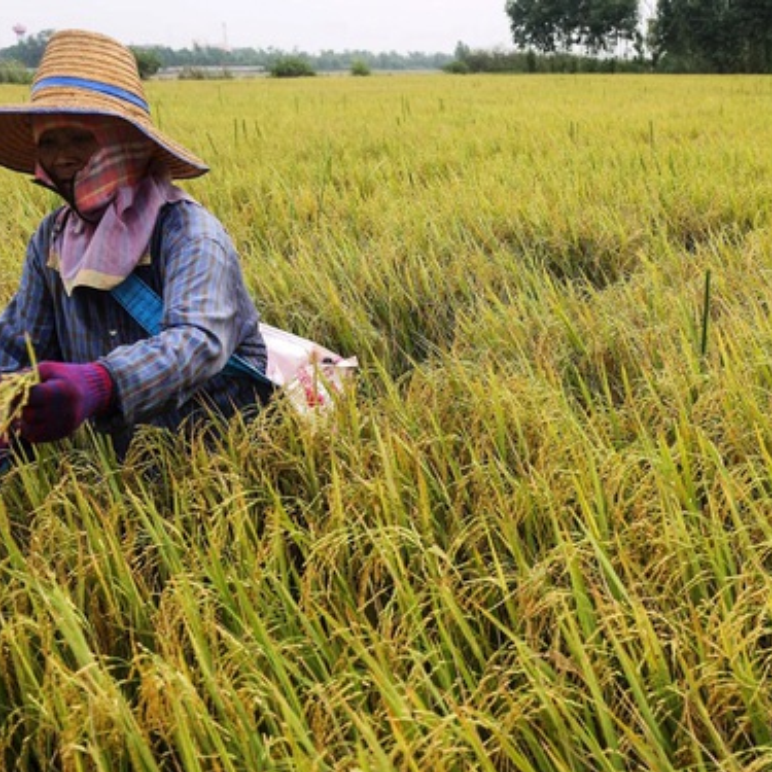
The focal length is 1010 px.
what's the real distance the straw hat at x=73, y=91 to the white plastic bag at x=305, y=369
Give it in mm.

604 millimeters

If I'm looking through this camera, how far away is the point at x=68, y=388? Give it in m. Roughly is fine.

1.38 meters

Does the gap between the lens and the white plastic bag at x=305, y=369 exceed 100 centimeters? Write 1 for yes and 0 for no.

1

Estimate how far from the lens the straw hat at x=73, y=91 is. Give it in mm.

1678 millimeters

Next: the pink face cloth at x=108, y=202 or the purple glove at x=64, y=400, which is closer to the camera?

the purple glove

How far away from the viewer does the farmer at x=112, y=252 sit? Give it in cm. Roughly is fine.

172 centimeters

